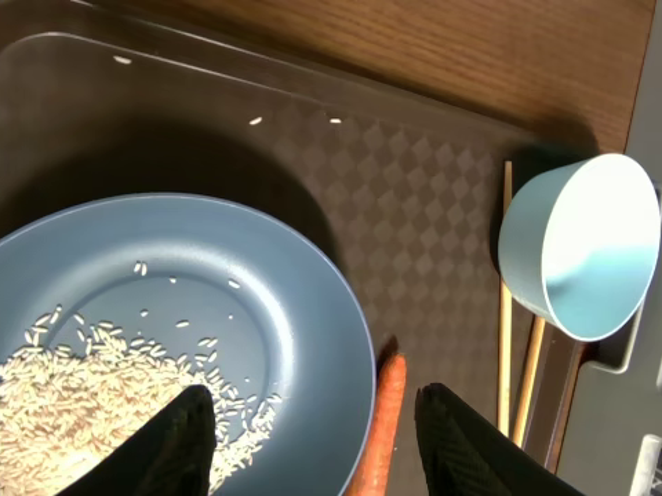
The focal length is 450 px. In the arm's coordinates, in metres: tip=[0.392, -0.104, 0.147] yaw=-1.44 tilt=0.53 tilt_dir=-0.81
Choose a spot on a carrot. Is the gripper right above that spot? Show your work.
Carrot: at (373, 470)
Going straight down, the gripper lands at: (190, 273)
Error right in the picture ~ 0.101 m
Error up in the picture ~ -0.128 m
Picture right, in the arm's axes = (cos(yaw), sin(yaw)) = (cos(-1.44), sin(-1.44)) = (0.130, -0.991)
Picture up, in the arm's axes = (-sin(yaw), cos(yaw)) = (0.991, 0.130)
Move = error right * picture right + error up * picture up = 0.101 * (0.130, -0.991) + (-0.128) * (0.991, 0.130) = (-0.114, -0.117) m
New position = tip + move = (0.392, -0.104) + (-0.114, -0.117) = (0.278, -0.221) m
Length of the move = sqrt((-0.114)**2 + (-0.117)**2) = 0.163 m
Lined up (within 0.02 m)? 0.163 >= 0.02, so no
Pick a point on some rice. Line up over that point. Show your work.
Rice: at (75, 401)
Going straight down, the gripper lands at: (190, 273)
Error right in the picture ~ -0.056 m
Error up in the picture ~ -0.057 m
Picture right, in the arm's axes = (cos(yaw), sin(yaw)) = (cos(-1.44), sin(-1.44)) = (0.130, -0.991)
Picture up, in the arm's axes = (-sin(yaw), cos(yaw)) = (0.991, 0.130)
Move = error right * picture right + error up * picture up = -0.056 * (0.130, -0.991) + (-0.057) * (0.991, 0.130) = (-0.064, 0.048) m
New position = tip + move = (0.392, -0.104) + (-0.064, 0.048) = (0.328, -0.056) m
Length of the move = sqrt((-0.064)**2 + 0.048**2) = 0.080 m
Lined up already (within 0.02 m)? 0.080 >= 0.02, so no
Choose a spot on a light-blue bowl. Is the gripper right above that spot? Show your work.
Light-blue bowl: at (578, 248)
Going straight down, the gripper lands at: (190, 273)
Error right in the picture ~ 0.278 m
Error up in the picture ~ -0.001 m
Picture right, in the arm's axes = (cos(yaw), sin(yaw)) = (cos(-1.44), sin(-1.44)) = (0.130, -0.991)
Picture up, in the arm's axes = (-sin(yaw), cos(yaw)) = (0.991, 0.130)
Move = error right * picture right + error up * picture up = 0.278 * (0.130, -0.991) + (-0.001) * (0.991, 0.130) = (0.035, -0.276) m
New position = tip + move = (0.392, -0.104) + (0.035, -0.276) = (0.427, -0.380) m
Length of the move = sqrt(0.035**2 + (-0.276)**2) = 0.278 m
Lined up (within 0.02 m)? 0.278 >= 0.02, so no
